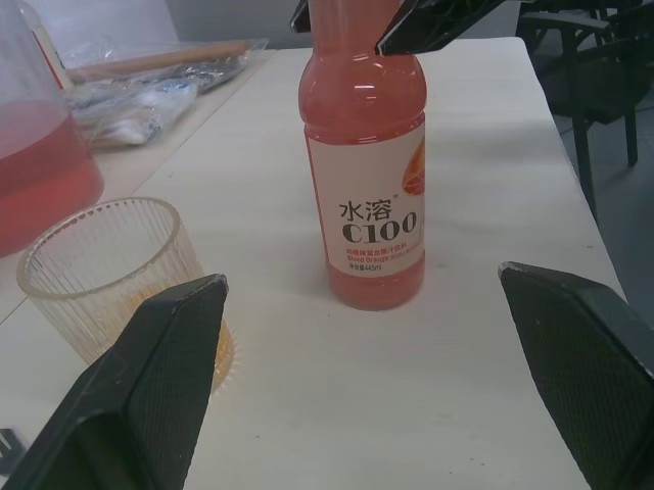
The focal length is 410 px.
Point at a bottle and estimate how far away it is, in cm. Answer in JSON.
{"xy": [362, 99], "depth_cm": 16.5}
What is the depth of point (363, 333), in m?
0.22
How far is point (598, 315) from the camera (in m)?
0.07
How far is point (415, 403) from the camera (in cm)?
19.0
